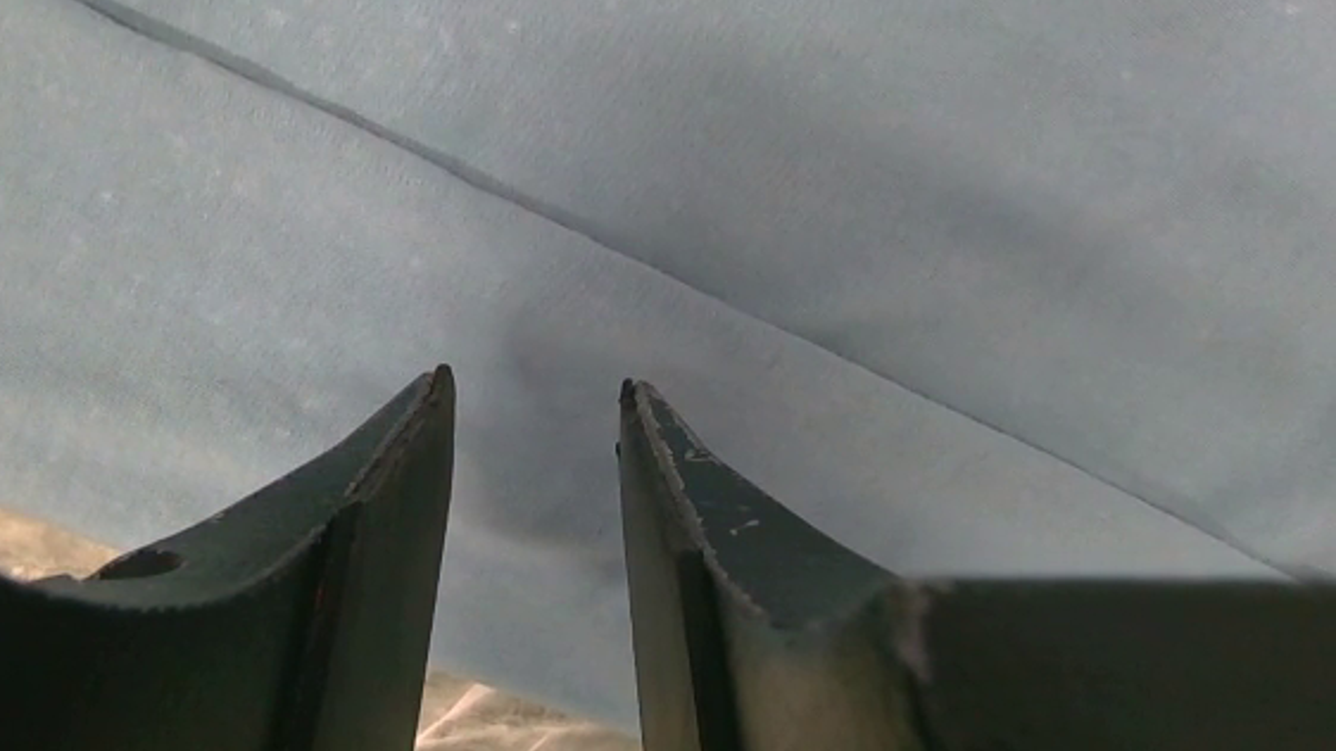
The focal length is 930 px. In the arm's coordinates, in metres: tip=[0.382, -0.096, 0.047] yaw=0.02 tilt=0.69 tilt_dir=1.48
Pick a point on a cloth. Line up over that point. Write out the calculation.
Cloth: pixel (837, 77)
Going straight down, the gripper lands at: (527, 342)
Offset right in the picture ≈ 0.058 m
Offset up in the picture ≈ 0.052 m
Picture right, in the arm's axes = (cos(yaw), sin(yaw)) = (cos(0.02), sin(0.02)) = (1.000, 0.020)
Picture up, in the arm's axes = (-sin(yaw), cos(yaw)) = (-0.020, 1.000)
Move = offset right × picture right + offset up × picture up = 0.058 × (1.000, 0.020) + 0.052 × (-0.020, 1.000) = (0.057, 0.053) m
Target = tip + move = (0.382, -0.096) + (0.057, 0.053) = (0.439, -0.043) m
Length of the move = √(0.057² + 0.053²) = 0.078 m
Lined up already (within 0.02 m)? 0.078 ≥ 0.02, so no
